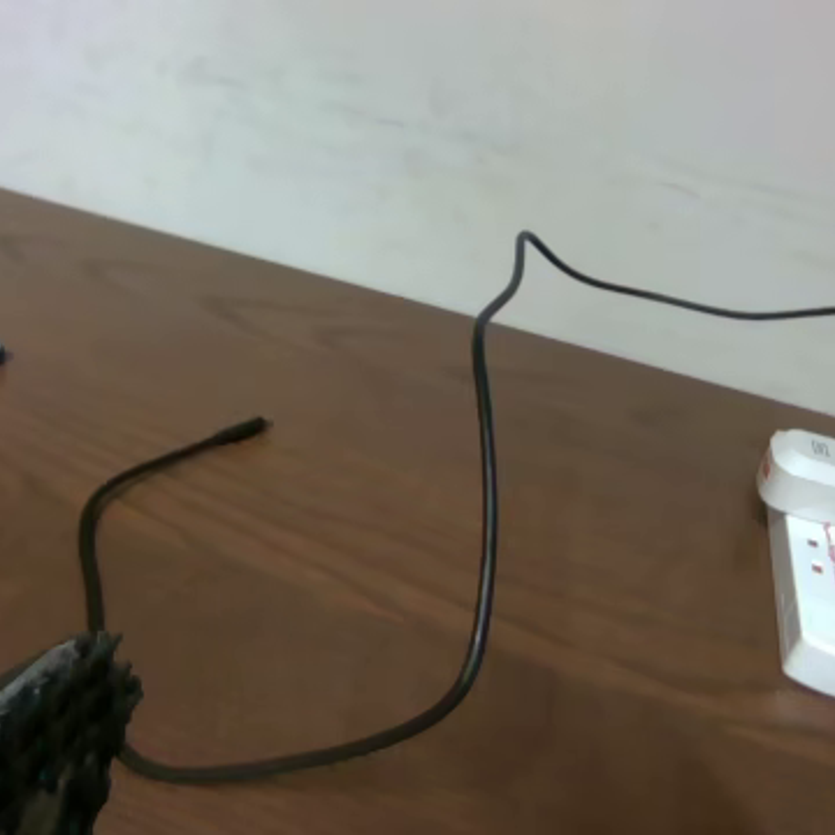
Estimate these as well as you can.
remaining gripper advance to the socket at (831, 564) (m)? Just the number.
0.244
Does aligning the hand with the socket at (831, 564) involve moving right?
yes
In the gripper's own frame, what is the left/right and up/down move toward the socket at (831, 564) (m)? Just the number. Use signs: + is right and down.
(0.182, 0.157)
